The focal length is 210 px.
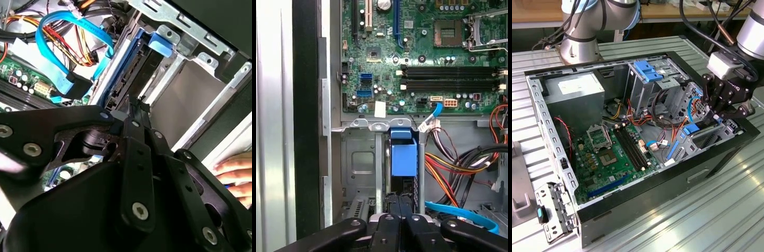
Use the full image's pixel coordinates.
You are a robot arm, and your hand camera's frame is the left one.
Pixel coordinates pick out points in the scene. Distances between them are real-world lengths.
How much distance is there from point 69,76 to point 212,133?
0.120m

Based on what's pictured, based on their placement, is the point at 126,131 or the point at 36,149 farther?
the point at 126,131

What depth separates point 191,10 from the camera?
0.123 meters

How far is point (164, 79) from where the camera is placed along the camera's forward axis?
16.3cm

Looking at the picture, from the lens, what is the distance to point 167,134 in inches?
9.94

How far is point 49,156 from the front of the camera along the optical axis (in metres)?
0.072

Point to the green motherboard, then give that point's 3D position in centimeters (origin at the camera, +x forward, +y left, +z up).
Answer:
(13,79), at (29.4, 16.2, 6.8)

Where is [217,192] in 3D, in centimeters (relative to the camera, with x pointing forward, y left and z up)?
(10.0, -4.4, -3.2)

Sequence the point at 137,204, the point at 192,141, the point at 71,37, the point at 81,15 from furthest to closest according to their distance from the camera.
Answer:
the point at 71,37 → the point at 192,141 → the point at 81,15 → the point at 137,204

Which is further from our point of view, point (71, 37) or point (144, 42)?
point (71, 37)

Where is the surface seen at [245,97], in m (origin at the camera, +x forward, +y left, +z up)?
(0.152, -0.088, 0.021)

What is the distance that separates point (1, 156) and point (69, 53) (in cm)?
18.8

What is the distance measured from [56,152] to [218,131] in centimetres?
12.8

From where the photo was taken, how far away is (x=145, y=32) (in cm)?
15.0

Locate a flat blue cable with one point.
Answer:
[43, 43]

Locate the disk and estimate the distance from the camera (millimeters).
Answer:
(128,63), 160 millimeters

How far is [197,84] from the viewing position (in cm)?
23.5

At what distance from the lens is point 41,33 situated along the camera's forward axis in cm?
12.5

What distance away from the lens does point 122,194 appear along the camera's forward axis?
0.067 metres

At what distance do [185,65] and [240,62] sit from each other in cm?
15.4
